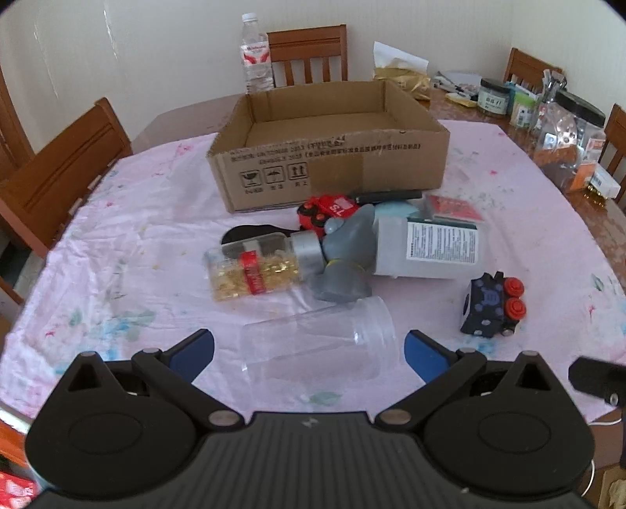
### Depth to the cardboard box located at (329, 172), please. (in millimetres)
About 288 mm.

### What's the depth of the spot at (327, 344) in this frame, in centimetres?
About 20.9 cm.

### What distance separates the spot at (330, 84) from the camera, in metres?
About 0.424 m.

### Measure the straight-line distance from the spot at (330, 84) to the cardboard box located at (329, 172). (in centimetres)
About 24.9 cm.

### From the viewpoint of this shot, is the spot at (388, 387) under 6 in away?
No.

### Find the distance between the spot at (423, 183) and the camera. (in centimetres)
About 30.2 cm.

